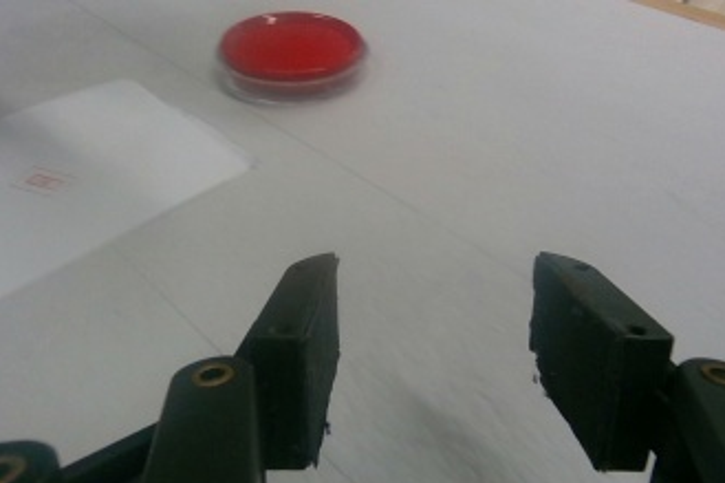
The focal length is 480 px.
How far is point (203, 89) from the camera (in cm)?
24.5
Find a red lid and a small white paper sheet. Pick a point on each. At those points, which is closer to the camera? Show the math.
Red lid: pixel (291, 47), depth: about 25.2 cm
Small white paper sheet: pixel (49, 179), depth: about 19.3 cm
Comparison: 19.3 < 25.2
Closer: small white paper sheet
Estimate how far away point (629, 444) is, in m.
0.074
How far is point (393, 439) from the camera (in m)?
0.131
